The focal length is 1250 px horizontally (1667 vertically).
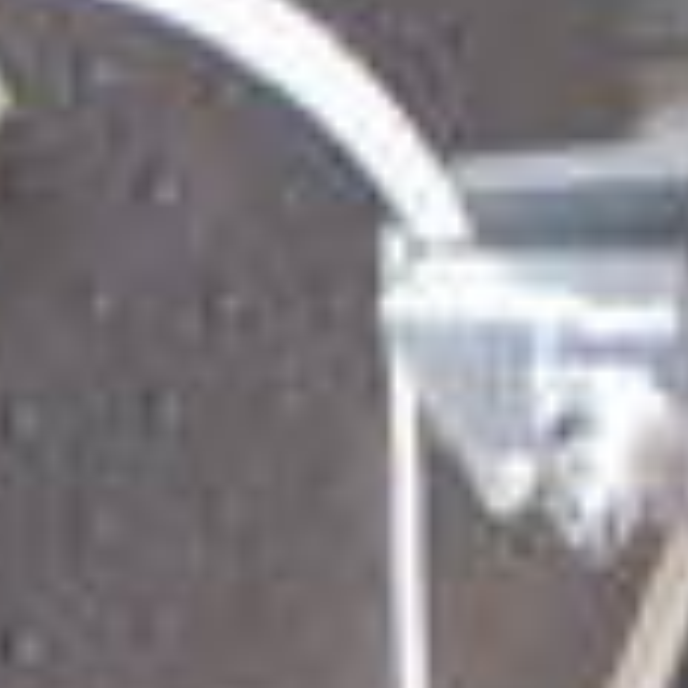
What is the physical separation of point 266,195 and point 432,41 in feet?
0.206

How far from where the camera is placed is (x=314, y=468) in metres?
0.294

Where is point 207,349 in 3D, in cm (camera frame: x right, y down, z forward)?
(-3.0, 0.1, 27.0)

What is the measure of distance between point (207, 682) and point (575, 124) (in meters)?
0.173

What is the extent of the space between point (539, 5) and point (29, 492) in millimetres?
191

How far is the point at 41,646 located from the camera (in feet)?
0.793

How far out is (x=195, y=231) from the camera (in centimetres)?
26.7

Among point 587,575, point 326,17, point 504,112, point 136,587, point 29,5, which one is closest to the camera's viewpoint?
point 29,5

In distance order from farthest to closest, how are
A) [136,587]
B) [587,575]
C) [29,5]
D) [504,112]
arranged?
1. [587,575]
2. [504,112]
3. [136,587]
4. [29,5]

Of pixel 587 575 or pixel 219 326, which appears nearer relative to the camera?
pixel 219 326

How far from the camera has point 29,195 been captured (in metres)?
0.237

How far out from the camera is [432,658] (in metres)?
0.328

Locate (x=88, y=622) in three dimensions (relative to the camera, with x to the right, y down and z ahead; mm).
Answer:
(-52, 43, 250)

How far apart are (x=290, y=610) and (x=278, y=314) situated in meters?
0.053

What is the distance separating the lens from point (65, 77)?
24.2cm

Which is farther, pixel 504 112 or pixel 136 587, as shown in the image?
pixel 504 112

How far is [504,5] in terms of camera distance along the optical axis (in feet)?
1.124

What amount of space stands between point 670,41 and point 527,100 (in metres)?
0.588

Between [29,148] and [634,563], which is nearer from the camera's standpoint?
[29,148]

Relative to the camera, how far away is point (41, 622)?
0.242 meters

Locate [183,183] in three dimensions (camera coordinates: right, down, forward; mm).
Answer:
(-34, -26, 264)

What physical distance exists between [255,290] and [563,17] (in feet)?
0.446

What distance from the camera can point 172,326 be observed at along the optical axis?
0.263m
